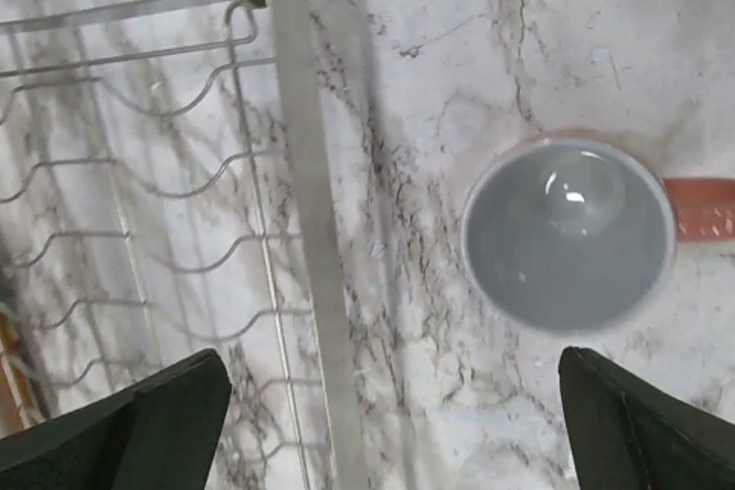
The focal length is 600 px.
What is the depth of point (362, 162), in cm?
30.1
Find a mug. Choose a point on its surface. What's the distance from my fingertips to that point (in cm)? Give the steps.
Where the fingertips would meet: pixel (392, 360), depth ≈ 14.9 cm
Mug: pixel (571, 228), depth ≈ 21.2 cm
Ahead = object depth - fingertip depth = 21.2 - 14.9 = 6.3 cm
Right of the fingertips ≈ 6.0 cm
Down from the fingertips ≈ -3.9 cm
Straight-line distance = sqrt(ahead^2 + right^2 + down^2) = sqrt(6.3^2 + 6.0^2 + (-3.9)^2) = 9.5 cm
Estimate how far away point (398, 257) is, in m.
0.312
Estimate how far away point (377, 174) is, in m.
0.300
